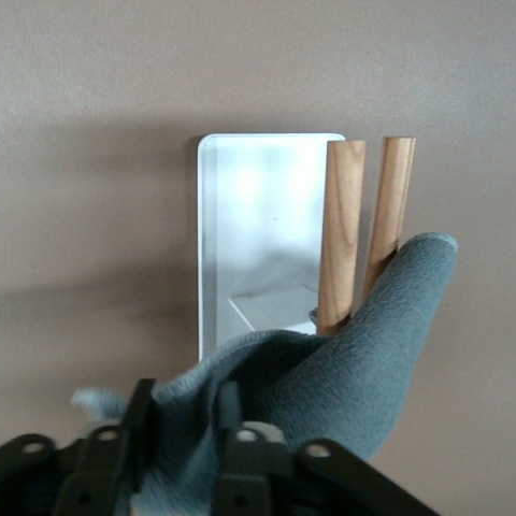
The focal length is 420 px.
jaw alignment to the rack at (260, 235): right 1.7 inches, up 2.7 inches
horizontal and vertical fingertip correction for the towel at (340, 366): right 2.3 inches, up 0.9 inches
forward reach from the gripper tips to the rack at (260, 235): 5.4 inches
